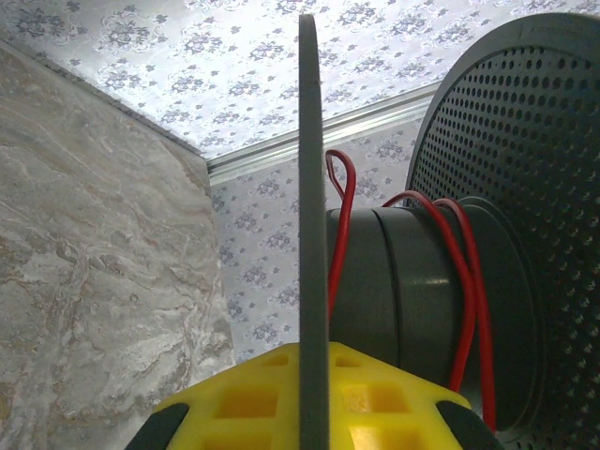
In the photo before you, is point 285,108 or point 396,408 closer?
point 396,408

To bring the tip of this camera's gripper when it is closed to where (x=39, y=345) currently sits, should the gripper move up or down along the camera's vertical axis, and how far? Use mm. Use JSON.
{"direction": "down", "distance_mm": 77}

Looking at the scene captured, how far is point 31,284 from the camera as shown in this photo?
0.35 metres

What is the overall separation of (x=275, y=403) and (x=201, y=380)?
1.787 ft

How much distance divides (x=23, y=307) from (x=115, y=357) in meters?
0.12

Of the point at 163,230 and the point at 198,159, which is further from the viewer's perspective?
the point at 198,159

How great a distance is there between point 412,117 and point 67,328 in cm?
64.7

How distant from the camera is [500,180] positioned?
12.7cm

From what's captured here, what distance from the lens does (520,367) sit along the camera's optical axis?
109mm

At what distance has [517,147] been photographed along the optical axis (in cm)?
11.9

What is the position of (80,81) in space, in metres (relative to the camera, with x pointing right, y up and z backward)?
(-0.294, 0.189, -0.476)

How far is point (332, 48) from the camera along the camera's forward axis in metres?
0.53

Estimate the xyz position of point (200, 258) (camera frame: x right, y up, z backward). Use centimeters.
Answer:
(-18.1, -5.7, -63.8)

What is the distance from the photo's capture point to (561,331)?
0.331ft

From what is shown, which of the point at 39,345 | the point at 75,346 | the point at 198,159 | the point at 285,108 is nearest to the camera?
the point at 39,345

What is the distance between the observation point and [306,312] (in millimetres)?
55

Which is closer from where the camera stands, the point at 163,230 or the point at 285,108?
the point at 163,230

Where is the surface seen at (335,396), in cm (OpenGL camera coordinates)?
(0.5, -3.1, -6.6)

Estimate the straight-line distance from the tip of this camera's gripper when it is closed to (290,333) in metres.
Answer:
0.65

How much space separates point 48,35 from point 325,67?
1.189ft

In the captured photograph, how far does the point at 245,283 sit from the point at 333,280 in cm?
67.8

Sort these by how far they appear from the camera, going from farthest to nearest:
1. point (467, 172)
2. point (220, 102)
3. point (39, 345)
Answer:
point (220, 102) > point (39, 345) > point (467, 172)

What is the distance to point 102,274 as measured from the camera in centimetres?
43.0

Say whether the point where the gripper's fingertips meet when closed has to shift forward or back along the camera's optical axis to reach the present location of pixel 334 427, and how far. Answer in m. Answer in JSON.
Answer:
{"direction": "back", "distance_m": 0.036}

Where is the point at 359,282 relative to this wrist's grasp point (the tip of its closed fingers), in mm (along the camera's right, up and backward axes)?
(16, 17, -20)

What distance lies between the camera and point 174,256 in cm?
56.9

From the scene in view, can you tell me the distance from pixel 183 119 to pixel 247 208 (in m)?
0.23
